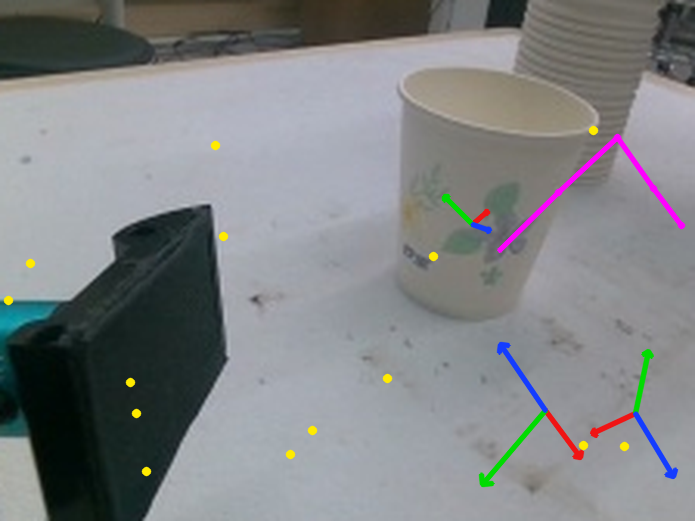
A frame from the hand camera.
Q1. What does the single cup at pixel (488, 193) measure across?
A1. 5.8 centimeters

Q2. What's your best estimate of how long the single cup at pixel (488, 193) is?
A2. 9.8 centimeters

